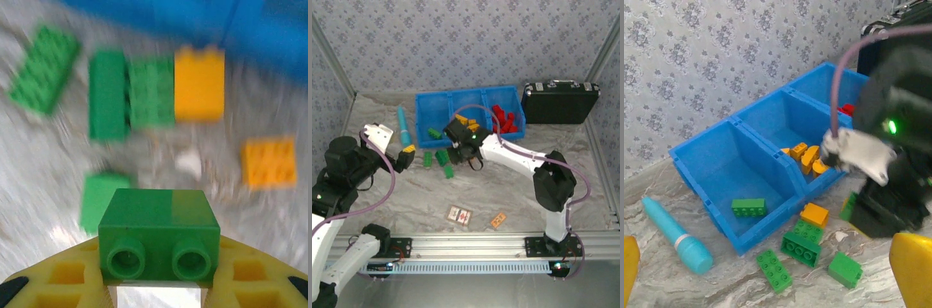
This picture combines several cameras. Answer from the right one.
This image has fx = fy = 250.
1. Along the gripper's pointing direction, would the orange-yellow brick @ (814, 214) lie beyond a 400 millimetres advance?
no
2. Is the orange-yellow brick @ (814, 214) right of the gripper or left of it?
right
